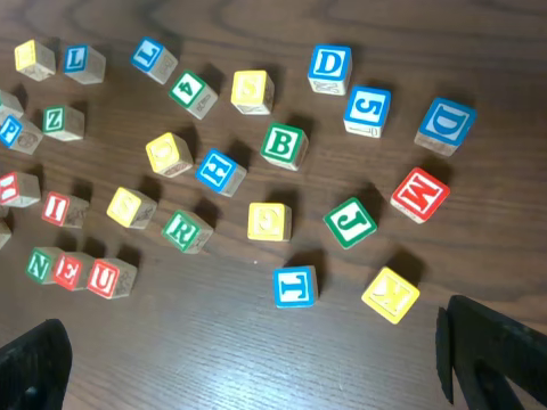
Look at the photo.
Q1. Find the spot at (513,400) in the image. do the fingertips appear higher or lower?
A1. In the image, the fingertips appear higher than the spot at (513,400).

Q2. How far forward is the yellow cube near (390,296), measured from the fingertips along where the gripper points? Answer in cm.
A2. Around 14.4cm to go.

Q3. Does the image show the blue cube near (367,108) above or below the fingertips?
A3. In the image, the blue cube near (367,108) is above the fingertips.

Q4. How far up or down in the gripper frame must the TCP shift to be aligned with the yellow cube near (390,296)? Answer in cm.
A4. The gripper's vertical error to the yellow cube near (390,296), expressed in its own frame, is 10.1cm down.

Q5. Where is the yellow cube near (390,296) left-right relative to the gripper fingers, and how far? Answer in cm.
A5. For the yellow cube near (390,296): 10.5cm to the right.

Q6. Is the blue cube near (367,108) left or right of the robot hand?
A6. Right, judging by the image.

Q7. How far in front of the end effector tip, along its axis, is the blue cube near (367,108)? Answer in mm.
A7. Roughly 223mm ahead of the tips.

